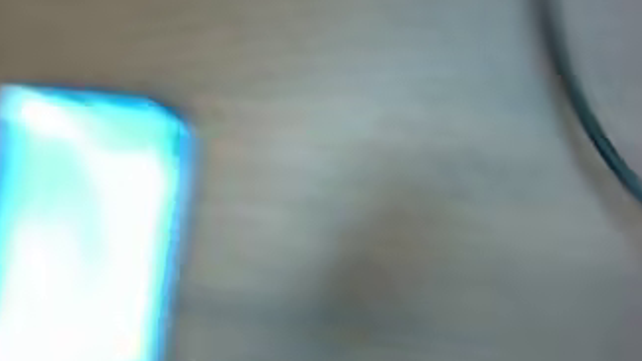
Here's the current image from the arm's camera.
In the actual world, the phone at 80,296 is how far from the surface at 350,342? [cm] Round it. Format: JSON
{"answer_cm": 10}
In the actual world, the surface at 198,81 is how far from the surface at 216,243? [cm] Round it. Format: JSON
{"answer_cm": 6}
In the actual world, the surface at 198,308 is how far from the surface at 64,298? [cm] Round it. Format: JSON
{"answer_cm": 5}
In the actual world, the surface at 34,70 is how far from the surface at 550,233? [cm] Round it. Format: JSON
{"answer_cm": 20}
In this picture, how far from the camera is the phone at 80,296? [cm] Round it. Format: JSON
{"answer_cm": 23}
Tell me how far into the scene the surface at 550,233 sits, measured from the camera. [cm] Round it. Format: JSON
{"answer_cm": 23}
